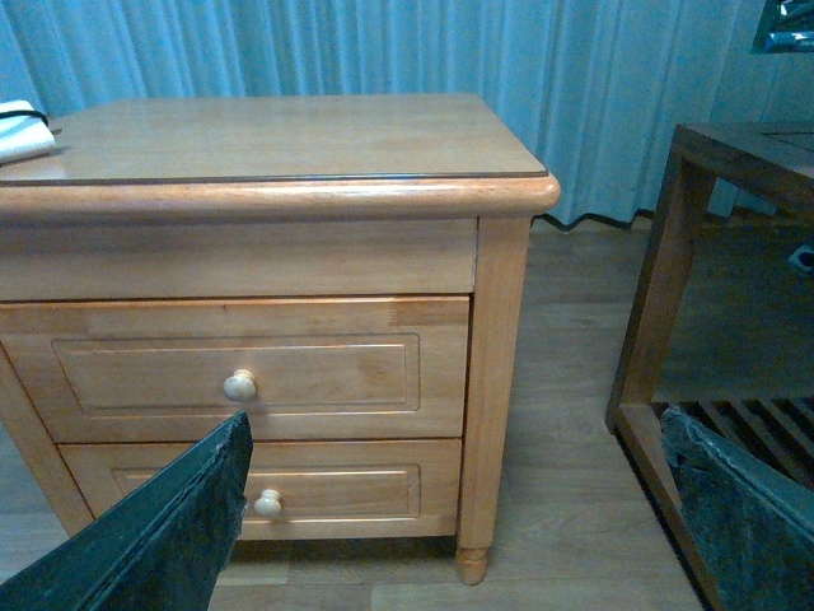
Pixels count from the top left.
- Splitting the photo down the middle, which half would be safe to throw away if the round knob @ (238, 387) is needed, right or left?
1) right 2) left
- 1
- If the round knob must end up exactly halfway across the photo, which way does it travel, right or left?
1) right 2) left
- 1
